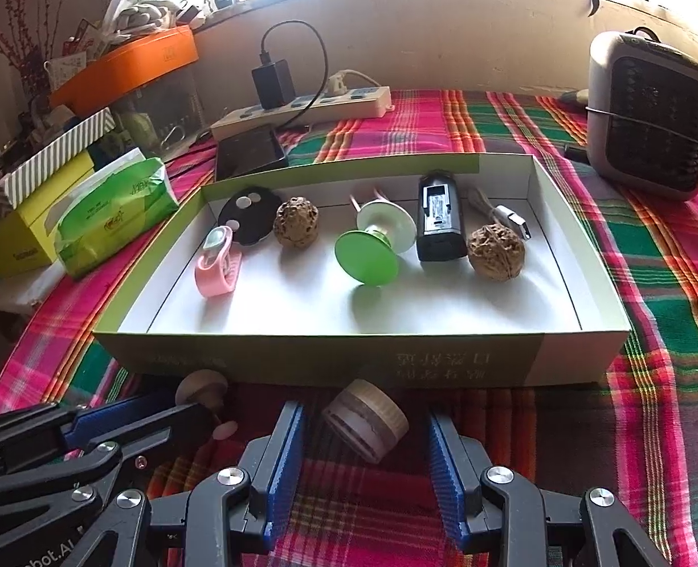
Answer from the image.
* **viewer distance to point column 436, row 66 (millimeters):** 473
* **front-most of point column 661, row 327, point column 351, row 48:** point column 661, row 327
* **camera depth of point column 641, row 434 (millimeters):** 95
